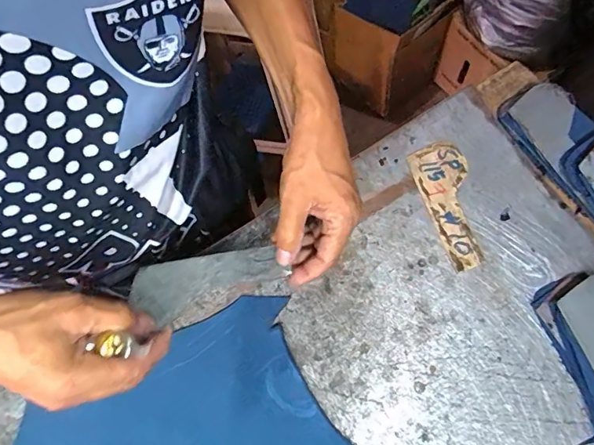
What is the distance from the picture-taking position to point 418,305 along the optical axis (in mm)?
407

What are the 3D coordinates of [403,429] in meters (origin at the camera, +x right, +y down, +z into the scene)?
(0.092, 0.179, 0.376)

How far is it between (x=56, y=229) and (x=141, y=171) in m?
0.068

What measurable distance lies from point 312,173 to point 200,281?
129 mm

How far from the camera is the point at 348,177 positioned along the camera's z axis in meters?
0.340

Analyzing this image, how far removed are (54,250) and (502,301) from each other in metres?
0.382

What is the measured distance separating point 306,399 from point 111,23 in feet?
1.039

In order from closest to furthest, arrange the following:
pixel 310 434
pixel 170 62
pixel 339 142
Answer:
pixel 170 62 < pixel 339 142 < pixel 310 434

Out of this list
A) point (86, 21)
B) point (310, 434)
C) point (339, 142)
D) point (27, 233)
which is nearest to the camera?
point (86, 21)

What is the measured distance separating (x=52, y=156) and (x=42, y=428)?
0.256 meters

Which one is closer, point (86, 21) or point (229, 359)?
point (86, 21)

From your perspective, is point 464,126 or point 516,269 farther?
point 464,126

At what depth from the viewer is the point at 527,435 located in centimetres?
37.1

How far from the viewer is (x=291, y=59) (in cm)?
34.4

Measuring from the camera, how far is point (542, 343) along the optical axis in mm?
391

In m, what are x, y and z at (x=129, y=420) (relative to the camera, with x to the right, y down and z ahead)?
(-0.142, 0.169, 0.379)

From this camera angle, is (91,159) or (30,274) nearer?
(91,159)

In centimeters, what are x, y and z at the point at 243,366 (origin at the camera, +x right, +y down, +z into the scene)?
(-4.7, 12.8, 39.2)

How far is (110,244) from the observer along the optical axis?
1.196ft

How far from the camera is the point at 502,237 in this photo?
42.2cm

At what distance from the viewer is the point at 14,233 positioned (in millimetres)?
285

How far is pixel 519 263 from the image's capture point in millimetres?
413

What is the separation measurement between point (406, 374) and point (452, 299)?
8.2 cm
